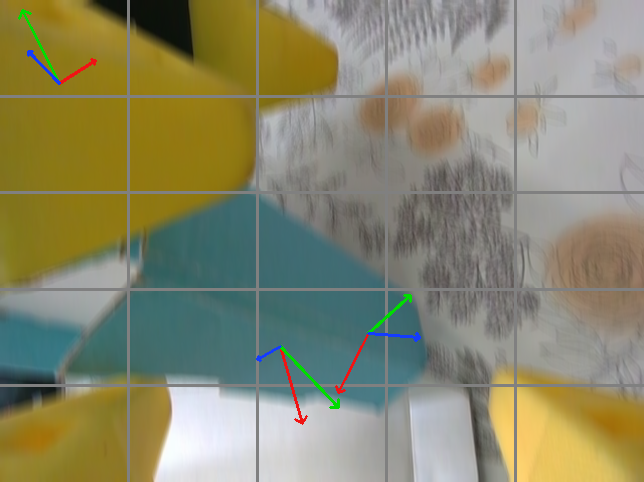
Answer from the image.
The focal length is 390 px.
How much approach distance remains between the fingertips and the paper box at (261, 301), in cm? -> 0.9
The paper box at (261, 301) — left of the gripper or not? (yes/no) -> yes
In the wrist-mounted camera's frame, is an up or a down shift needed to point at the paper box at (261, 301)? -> up
